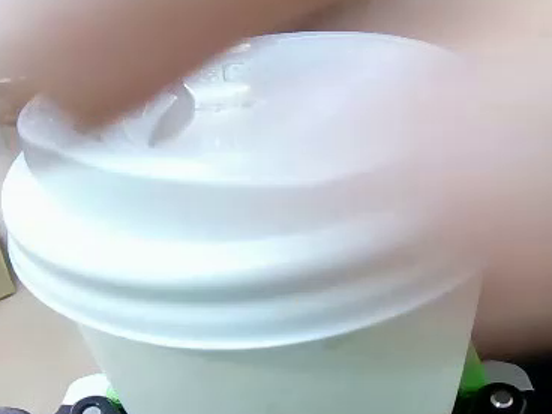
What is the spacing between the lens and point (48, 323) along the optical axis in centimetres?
40.1

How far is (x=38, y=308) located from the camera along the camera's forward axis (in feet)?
1.378

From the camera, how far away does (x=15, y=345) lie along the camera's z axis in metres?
0.379

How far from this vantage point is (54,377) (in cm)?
34.6

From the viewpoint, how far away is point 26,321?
40.6 cm

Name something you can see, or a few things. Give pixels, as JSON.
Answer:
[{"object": "cup", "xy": [261, 324]}]

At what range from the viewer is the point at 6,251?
510mm

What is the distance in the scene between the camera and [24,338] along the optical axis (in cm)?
38.8
